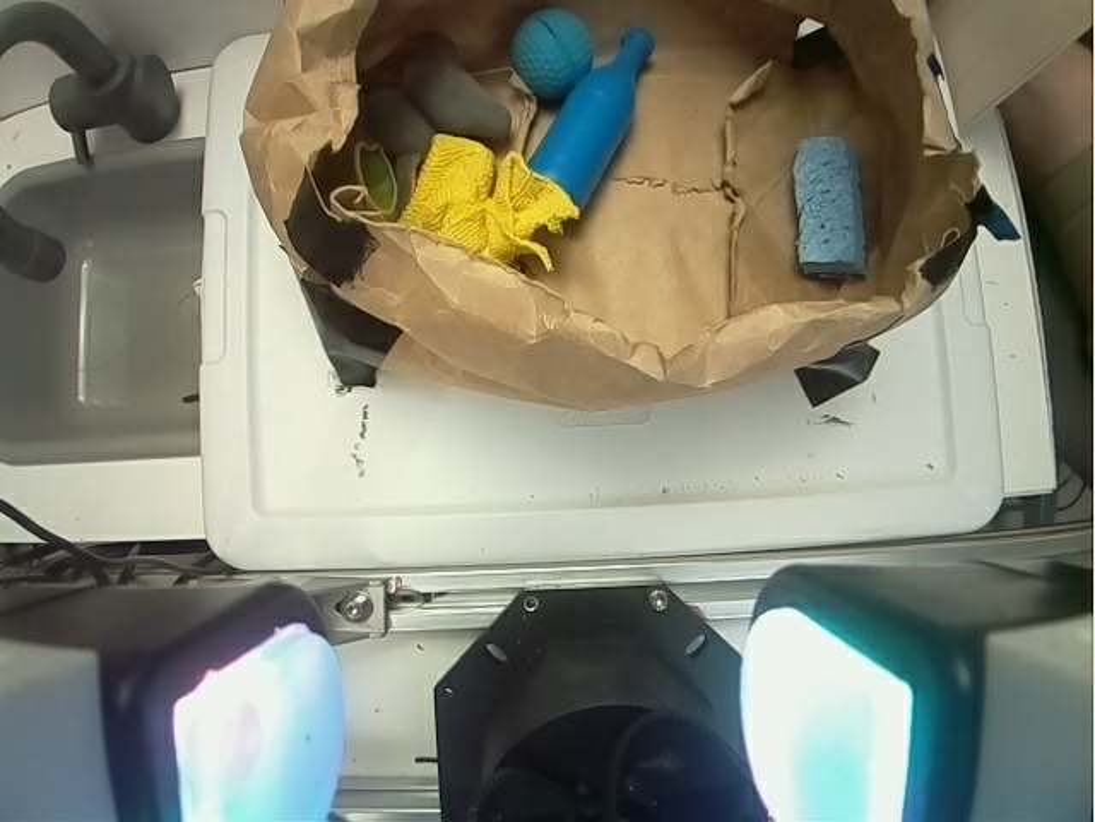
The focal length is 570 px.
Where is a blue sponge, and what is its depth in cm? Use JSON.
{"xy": [830, 206], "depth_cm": 25.7}
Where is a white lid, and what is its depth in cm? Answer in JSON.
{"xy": [599, 488], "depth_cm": 27.7}
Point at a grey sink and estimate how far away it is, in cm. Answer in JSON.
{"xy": [103, 309], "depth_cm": 37.6}
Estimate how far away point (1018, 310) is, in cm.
27.9
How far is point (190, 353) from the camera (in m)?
0.371
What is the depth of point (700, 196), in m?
0.280
